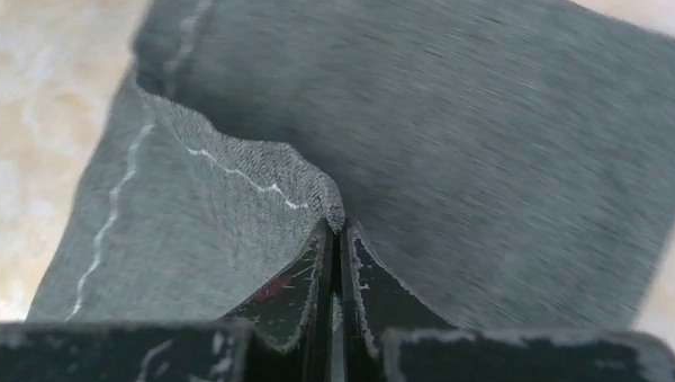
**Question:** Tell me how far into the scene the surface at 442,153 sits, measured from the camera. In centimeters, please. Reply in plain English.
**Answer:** Along the camera's viewing axis, the surface at 442,153 is 20 cm out.

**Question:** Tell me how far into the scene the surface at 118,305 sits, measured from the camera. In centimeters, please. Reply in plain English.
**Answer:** Along the camera's viewing axis, the surface at 118,305 is 24 cm out.

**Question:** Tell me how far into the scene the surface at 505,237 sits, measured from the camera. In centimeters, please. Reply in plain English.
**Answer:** Along the camera's viewing axis, the surface at 505,237 is 20 cm out.

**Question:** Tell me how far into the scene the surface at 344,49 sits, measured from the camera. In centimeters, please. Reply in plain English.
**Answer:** Along the camera's viewing axis, the surface at 344,49 is 21 cm out.

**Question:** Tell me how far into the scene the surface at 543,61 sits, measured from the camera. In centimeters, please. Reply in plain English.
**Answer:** Along the camera's viewing axis, the surface at 543,61 is 19 cm out.

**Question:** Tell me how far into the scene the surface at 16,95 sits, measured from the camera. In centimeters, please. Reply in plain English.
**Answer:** Along the camera's viewing axis, the surface at 16,95 is 25 cm out.

